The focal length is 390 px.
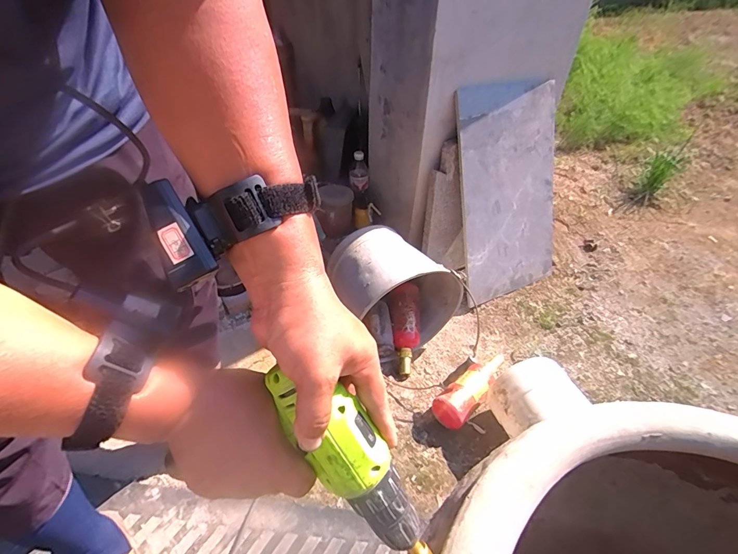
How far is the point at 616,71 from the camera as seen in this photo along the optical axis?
207.5 cm

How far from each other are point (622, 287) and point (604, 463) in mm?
833

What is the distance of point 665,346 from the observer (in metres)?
1.024

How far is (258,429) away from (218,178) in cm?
18.5

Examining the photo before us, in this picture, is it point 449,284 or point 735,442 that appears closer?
point 735,442

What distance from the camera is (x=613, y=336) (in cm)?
105.1

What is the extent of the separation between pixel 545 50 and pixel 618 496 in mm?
1033

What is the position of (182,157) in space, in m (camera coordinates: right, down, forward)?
(-0.126, -0.081, 0.262)

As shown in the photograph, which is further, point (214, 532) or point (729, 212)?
point (729, 212)

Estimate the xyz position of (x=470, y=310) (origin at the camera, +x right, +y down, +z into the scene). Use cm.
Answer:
(30.2, 9.8, 114.7)

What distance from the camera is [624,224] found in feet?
4.742

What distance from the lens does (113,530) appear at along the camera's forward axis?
63.0cm

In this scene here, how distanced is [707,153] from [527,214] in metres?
1.359

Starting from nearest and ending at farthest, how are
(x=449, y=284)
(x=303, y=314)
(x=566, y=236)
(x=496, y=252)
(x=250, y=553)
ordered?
(x=303, y=314)
(x=250, y=553)
(x=449, y=284)
(x=496, y=252)
(x=566, y=236)

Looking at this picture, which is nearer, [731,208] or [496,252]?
[496,252]

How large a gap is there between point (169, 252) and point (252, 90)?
0.118 meters

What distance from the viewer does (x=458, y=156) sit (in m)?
1.014

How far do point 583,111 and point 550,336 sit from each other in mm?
1524

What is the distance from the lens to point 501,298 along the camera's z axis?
117.1 cm

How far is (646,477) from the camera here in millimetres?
520

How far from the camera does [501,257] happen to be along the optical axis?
1149 millimetres

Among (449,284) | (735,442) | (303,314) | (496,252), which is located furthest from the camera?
(496,252)

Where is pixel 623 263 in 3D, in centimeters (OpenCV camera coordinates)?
(84.0, -4.4, 127.5)
